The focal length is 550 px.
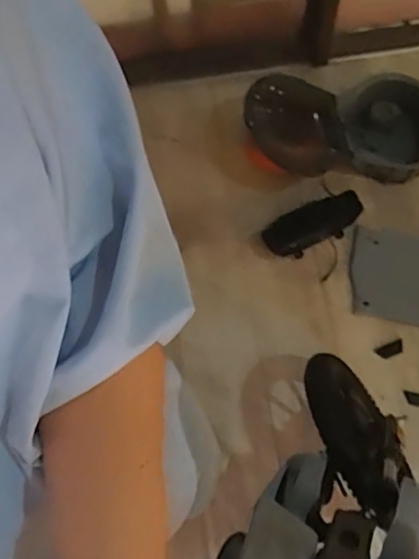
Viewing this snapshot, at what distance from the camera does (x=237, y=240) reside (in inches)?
59.33

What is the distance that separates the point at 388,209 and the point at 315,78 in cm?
45.2

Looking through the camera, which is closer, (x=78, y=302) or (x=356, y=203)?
(x=78, y=302)

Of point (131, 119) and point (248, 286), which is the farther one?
point (248, 286)

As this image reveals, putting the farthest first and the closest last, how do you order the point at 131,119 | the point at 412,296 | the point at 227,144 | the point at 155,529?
the point at 227,144 → the point at 412,296 → the point at 131,119 → the point at 155,529

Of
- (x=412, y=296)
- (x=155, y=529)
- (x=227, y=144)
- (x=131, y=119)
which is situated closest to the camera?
(x=155, y=529)

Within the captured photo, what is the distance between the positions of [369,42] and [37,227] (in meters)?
1.757

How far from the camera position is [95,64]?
0.315 metres

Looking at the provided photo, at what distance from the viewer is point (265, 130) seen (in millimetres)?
1323

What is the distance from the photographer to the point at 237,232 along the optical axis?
4.938ft

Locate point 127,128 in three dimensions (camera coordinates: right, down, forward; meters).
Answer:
(-0.048, -0.089, 0.323)

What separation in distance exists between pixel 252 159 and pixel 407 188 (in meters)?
0.424

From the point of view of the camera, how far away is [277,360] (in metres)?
1.423

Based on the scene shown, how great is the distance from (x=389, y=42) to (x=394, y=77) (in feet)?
0.987

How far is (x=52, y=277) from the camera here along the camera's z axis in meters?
0.304

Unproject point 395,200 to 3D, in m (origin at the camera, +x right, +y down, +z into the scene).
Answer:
(0.503, -0.214, 1.472)

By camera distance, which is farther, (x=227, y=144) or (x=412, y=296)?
(x=227, y=144)

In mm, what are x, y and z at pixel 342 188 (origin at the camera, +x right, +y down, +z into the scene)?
(367, -251, 1505)

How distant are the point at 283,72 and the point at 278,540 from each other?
115.1 cm

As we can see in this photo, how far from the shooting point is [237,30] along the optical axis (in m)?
1.573

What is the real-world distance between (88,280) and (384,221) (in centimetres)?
130.1

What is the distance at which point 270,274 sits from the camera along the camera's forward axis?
1480mm

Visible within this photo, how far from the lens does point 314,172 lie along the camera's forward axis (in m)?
1.334
